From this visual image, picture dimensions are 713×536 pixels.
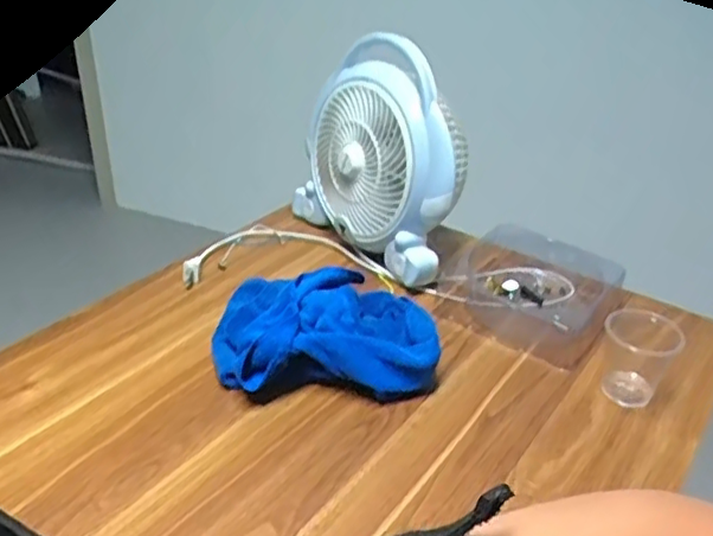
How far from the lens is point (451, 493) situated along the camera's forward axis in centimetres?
55.6

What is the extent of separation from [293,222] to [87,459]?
0.479 metres

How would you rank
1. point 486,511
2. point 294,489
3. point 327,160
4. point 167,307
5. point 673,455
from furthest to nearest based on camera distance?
point 327,160
point 167,307
point 673,455
point 294,489
point 486,511

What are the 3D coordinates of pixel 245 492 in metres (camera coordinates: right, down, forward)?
(-0.089, 0.180, 0.546)

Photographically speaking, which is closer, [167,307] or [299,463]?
[299,463]

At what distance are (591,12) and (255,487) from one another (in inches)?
19.23

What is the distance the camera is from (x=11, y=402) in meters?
0.630

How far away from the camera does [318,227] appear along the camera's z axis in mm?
960

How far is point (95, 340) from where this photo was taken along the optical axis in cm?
71.3

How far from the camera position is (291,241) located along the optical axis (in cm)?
90.5

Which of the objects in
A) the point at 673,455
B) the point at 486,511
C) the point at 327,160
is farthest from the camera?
the point at 327,160

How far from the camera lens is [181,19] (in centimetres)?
200.9

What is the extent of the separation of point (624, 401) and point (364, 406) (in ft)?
0.857

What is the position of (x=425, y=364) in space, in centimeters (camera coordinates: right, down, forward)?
(6.4, 8.9, 62.5)

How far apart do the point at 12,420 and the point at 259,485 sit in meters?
0.240

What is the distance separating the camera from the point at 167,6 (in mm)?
2027

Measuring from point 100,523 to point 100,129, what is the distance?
7.874 ft

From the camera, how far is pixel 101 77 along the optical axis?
2509mm

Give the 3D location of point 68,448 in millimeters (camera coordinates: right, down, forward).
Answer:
(-247, 155, 584)

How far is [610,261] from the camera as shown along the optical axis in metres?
0.789

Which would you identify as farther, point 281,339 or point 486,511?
point 281,339

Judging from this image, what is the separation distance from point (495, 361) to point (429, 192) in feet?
0.677

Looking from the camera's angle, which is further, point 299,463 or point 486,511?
point 299,463
